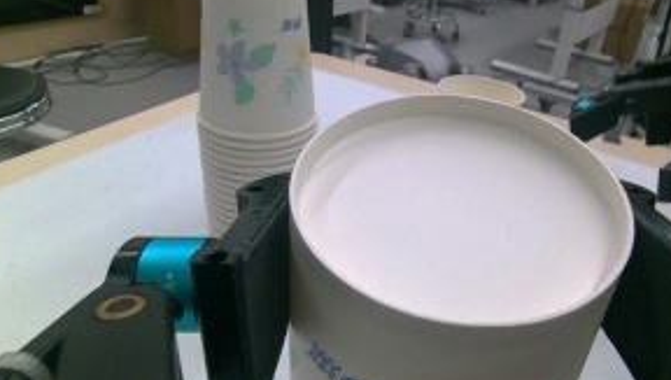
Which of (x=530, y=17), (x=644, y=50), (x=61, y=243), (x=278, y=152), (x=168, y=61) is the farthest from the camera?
(x=530, y=17)

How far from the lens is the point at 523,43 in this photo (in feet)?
10.640

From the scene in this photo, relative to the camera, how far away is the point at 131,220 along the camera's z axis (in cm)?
37.8

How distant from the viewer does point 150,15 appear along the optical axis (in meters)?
2.600

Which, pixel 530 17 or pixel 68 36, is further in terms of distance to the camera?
pixel 530 17

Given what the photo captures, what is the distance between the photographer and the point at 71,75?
7.615ft

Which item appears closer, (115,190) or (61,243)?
(61,243)

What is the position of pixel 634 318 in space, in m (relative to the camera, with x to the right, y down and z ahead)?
(0.050, 0.022, 0.079)

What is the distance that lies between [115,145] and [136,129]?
0.111 feet

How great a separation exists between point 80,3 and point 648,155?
2700 mm

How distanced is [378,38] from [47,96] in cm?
218.9

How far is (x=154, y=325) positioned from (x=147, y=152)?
1.393 ft

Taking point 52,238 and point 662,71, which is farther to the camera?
point 52,238

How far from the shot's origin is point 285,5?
267 millimetres

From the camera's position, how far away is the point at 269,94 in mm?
282

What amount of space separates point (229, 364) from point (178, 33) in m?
2.652

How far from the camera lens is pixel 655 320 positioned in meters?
0.073

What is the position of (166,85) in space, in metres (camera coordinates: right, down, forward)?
(-0.718, -0.450, 2.289)

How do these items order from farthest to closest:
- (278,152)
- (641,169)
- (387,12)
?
(387,12) → (641,169) → (278,152)

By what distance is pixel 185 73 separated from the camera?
2.427 m

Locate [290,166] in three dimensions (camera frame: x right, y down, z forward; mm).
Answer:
(-26, -14, 308)

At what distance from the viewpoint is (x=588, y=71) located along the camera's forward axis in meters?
2.835

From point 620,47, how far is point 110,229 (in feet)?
11.023
